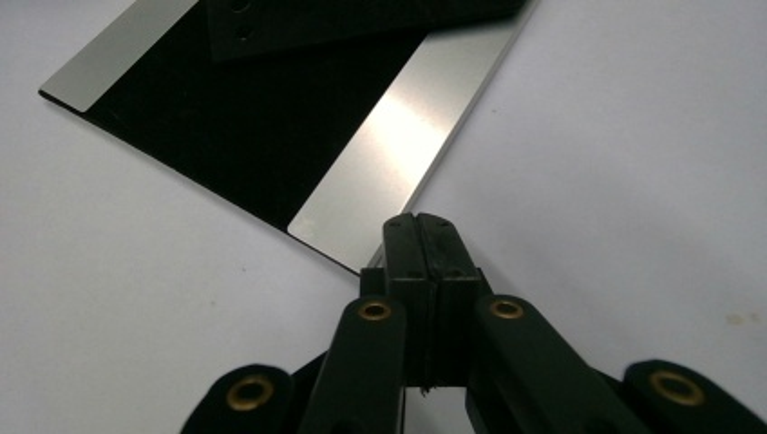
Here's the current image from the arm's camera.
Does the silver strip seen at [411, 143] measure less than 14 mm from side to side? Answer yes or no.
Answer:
no
